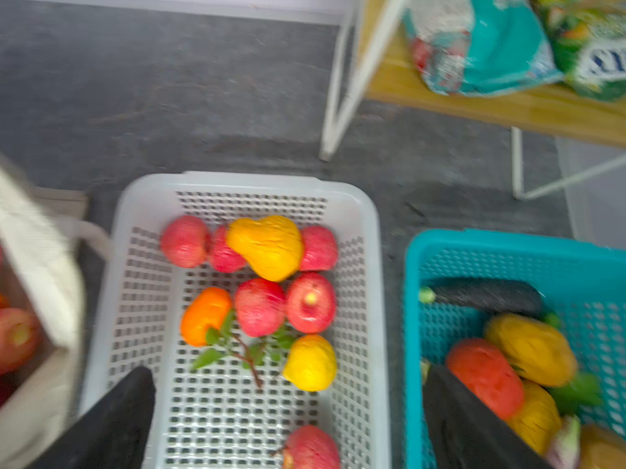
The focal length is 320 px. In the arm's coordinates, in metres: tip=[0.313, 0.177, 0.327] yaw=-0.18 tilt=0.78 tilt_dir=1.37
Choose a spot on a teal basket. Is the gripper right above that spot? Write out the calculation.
Teal basket: pixel (517, 241)
Where the gripper would land: (278, 332)
Gap right in the image: about 0.247 m
Gap up in the image: about 0.086 m
Image right, in the arm's axes = (cos(yaw), sin(yaw)) = (cos(-0.18), sin(-0.18)) = (0.984, -0.179)
Image up, in the arm's axes = (-sin(yaw), cos(yaw)) = (0.179, 0.984)
Move = gap right * image right + gap up * image up = 0.247 * (0.984, -0.179) + 0.086 * (0.179, 0.984) = (0.258, 0.040) m
Goal = tip + move = (0.313, 0.177) + (0.258, 0.040) = (0.571, 0.217) m
Distance to move = sqrt(0.258^2 + 0.040^2) = 0.261 m
Lined up (within 0.02 m)? 0.261 >= 0.02, so no
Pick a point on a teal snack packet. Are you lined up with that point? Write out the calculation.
Teal snack packet: pixel (477, 30)
Where the gripper would land: (278, 332)
Gap right in the image: about 0.177 m
Gap up in the image: about 0.247 m
Image right, in the arm's axes = (cos(yaw), sin(yaw)) = (cos(-0.18), sin(-0.18)) = (0.984, -0.179)
Image up, in the arm's axes = (-sin(yaw), cos(yaw)) = (0.179, 0.984)
Move = gap right * image right + gap up * image up = 0.177 * (0.984, -0.179) + 0.247 * (0.179, 0.984) = (0.218, 0.211) m
Goal = tip + move = (0.313, 0.177) + (0.218, 0.211) = (0.531, 0.388) m
Distance to move = sqrt(0.218^2 + 0.211^2) = 0.303 m
Lined up (within 0.02 m)? 0.303 >= 0.02, so no
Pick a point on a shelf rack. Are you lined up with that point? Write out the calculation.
Shelf rack: pixel (517, 110)
Where the gripper would land: (278, 332)
Gap right in the image: about 0.228 m
Gap up in the image: about 0.193 m
Image right, in the arm's axes = (cos(yaw), sin(yaw)) = (cos(-0.18), sin(-0.18)) = (0.984, -0.179)
Image up, in the arm's axes = (-sin(yaw), cos(yaw)) = (0.179, 0.984)
Move = gap right * image right + gap up * image up = 0.228 * (0.984, -0.179) + 0.193 * (0.179, 0.984) = (0.259, 0.149) m
Goal = tip + move = (0.313, 0.177) + (0.259, 0.149) = (0.572, 0.326) m
Distance to move = sqrt(0.259^2 + 0.149^2) = 0.299 m
Lined up (within 0.02 m)? 0.299 >= 0.02, so no
